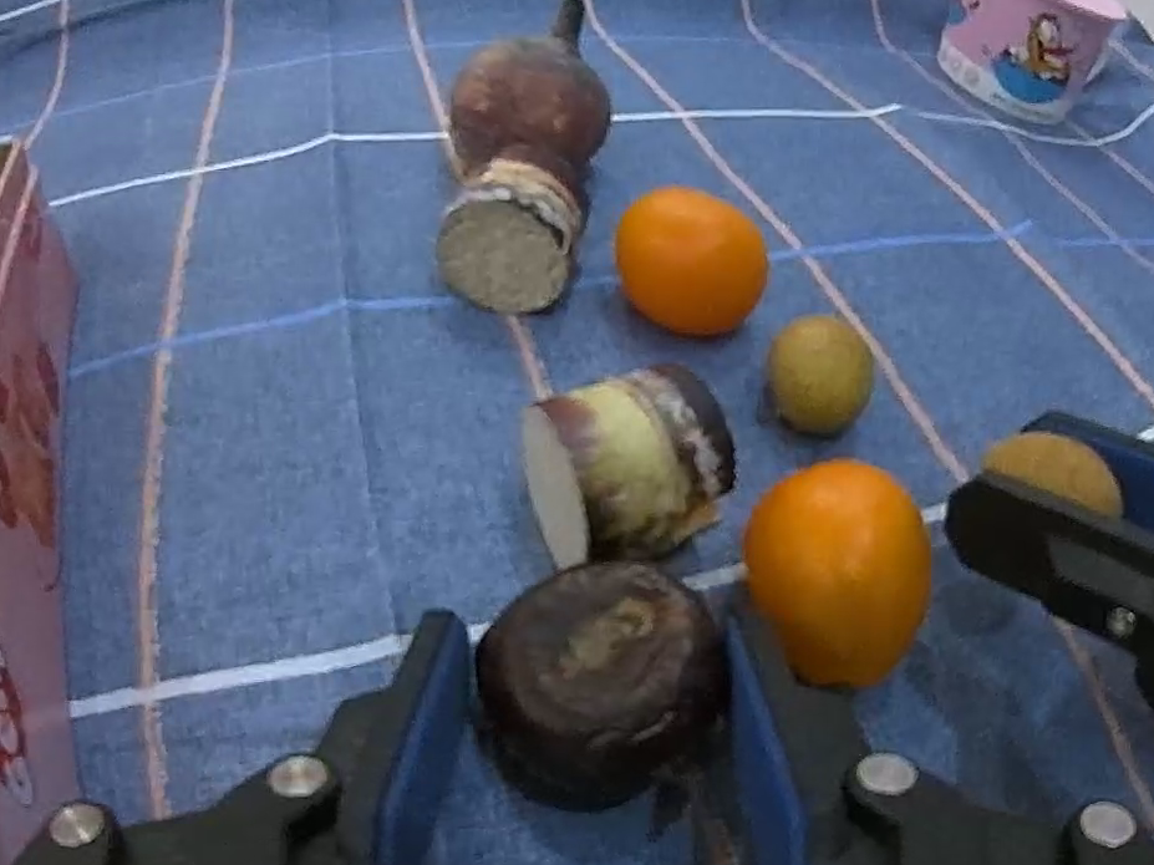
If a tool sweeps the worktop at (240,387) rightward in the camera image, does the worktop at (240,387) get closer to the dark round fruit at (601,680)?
Yes

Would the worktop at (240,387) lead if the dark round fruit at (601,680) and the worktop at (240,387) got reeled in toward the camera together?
No

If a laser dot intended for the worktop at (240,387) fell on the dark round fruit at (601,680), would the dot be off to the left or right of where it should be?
Right

